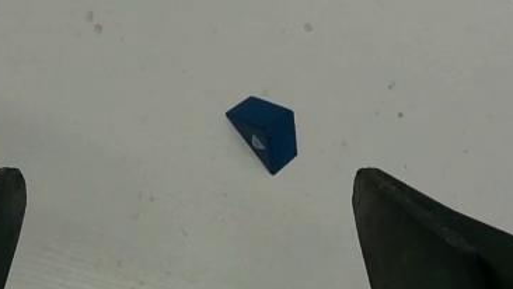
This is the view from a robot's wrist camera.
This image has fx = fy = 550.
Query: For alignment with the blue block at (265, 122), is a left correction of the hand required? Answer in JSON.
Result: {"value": false}
